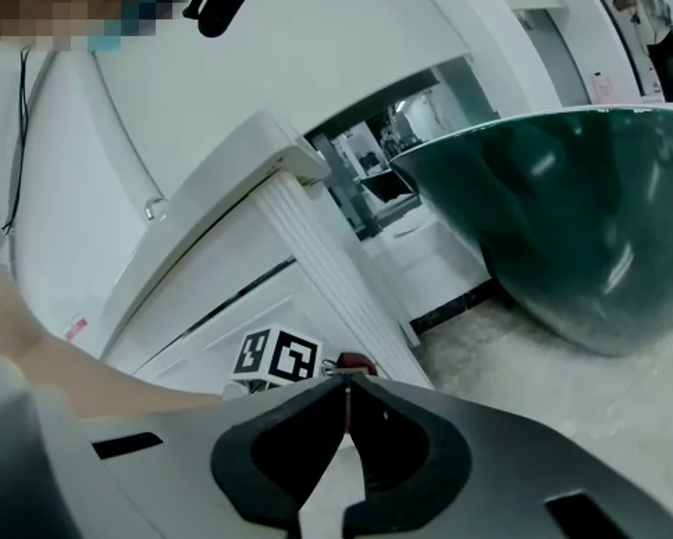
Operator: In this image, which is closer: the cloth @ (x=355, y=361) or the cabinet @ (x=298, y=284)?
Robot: cabinet
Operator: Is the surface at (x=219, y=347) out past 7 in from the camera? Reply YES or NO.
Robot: YES
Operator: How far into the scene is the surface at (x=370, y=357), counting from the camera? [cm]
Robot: 32.0
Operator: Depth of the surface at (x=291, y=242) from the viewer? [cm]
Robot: 24.7
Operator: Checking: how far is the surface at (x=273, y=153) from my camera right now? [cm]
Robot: 17.1
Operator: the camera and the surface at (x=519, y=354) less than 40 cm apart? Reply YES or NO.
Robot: NO
